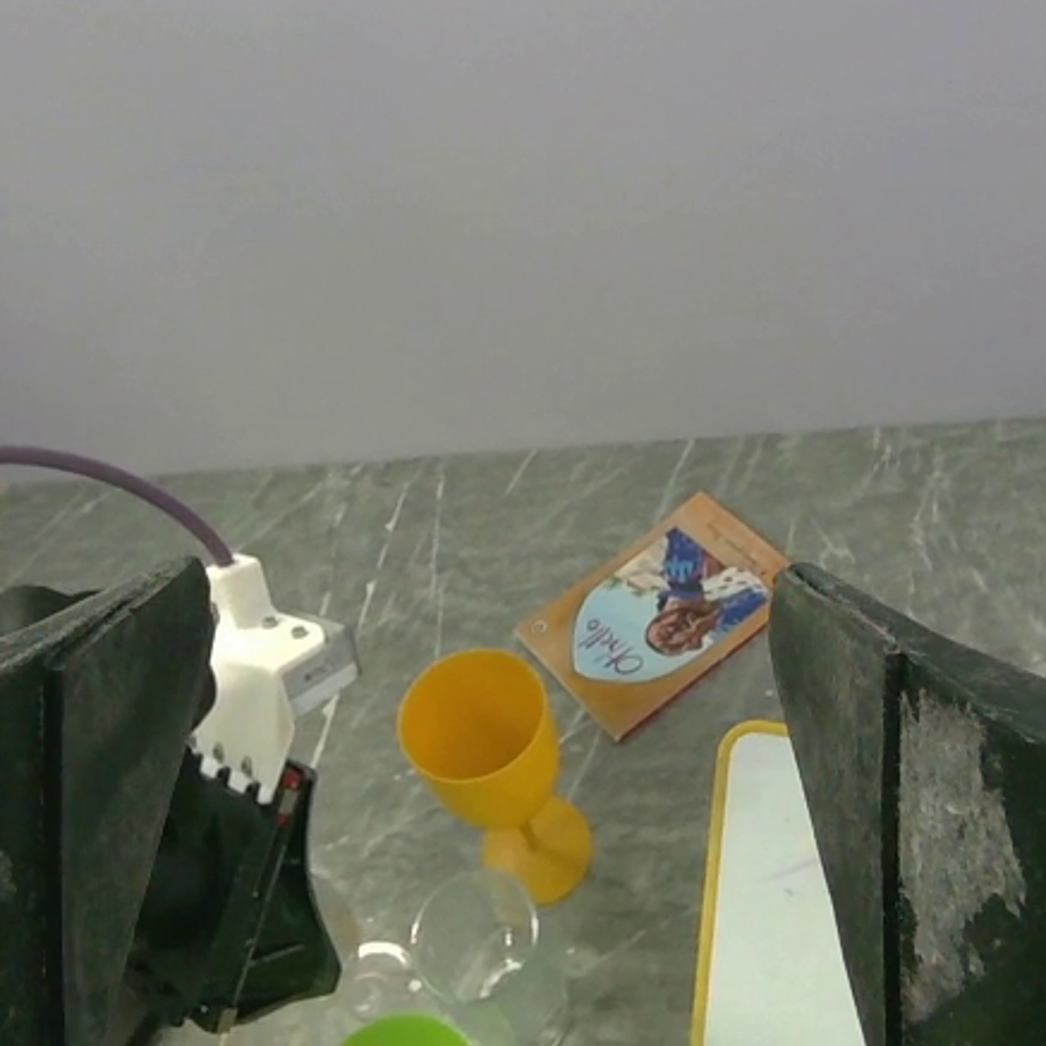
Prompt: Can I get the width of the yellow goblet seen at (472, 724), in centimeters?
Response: Around 6.9 cm across.

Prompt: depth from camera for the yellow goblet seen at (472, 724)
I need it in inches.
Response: Depth: 21.9 in.

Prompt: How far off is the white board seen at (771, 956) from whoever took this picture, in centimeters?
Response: Its depth is about 46.5 cm.

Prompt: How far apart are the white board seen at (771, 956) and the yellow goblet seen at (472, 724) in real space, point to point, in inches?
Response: About 7.9 in apart.

